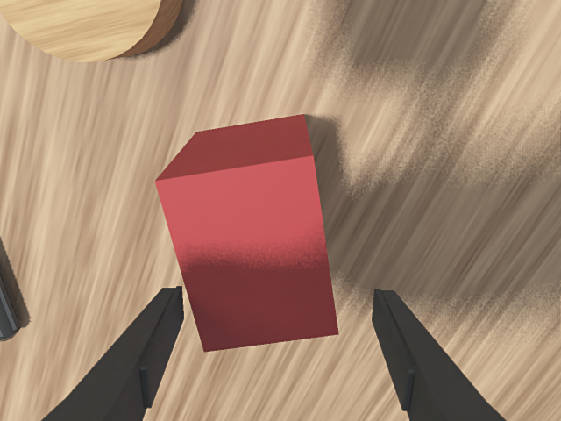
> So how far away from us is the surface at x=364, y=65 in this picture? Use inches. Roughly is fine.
7 inches
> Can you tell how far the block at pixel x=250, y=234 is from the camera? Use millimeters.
131 millimeters
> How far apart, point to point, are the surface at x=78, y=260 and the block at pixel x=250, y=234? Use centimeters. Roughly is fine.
12 centimeters
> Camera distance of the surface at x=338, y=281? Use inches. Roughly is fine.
8 inches
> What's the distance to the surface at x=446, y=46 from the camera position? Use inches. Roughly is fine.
7 inches
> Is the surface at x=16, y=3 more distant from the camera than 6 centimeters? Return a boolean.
True
